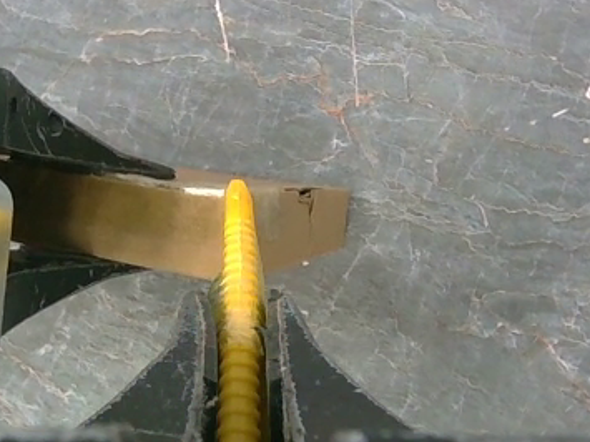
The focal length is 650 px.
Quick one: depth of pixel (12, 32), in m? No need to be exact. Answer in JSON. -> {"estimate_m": 0.46}
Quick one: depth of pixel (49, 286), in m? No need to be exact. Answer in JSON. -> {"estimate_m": 0.22}
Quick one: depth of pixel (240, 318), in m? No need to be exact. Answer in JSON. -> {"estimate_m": 0.13}
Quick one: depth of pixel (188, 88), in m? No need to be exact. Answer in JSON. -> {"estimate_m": 0.40}
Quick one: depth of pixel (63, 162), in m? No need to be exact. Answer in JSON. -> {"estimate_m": 0.22}
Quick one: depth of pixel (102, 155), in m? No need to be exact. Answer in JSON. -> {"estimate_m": 0.23}
